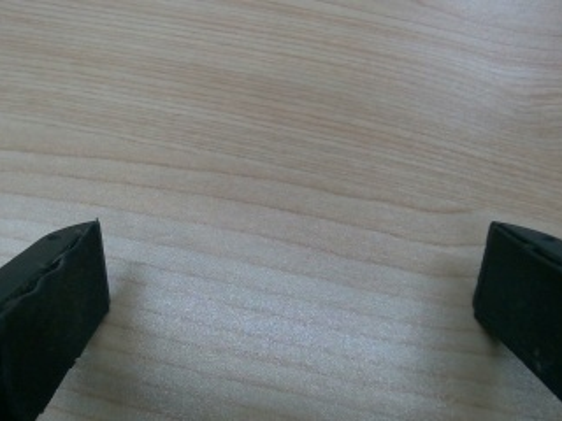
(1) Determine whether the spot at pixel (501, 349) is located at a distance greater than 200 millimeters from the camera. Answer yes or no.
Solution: No.
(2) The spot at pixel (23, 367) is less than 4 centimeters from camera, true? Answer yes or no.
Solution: No.
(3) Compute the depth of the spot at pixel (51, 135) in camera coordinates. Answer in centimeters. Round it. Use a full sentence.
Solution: The spot at pixel (51, 135) is at a depth of 12 centimeters.
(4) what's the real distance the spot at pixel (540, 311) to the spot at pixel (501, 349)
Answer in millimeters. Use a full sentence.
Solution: The spot at pixel (540, 311) and the spot at pixel (501, 349) sit about 33 millimeters from each other.
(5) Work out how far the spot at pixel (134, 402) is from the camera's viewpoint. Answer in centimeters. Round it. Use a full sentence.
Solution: From the viewpoint of this photo, the spot at pixel (134, 402) is 9 centimeters away.
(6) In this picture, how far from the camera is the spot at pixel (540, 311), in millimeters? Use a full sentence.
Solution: Relative to the camera, the spot at pixel (540, 311) sits at a depth of 73 millimeters.
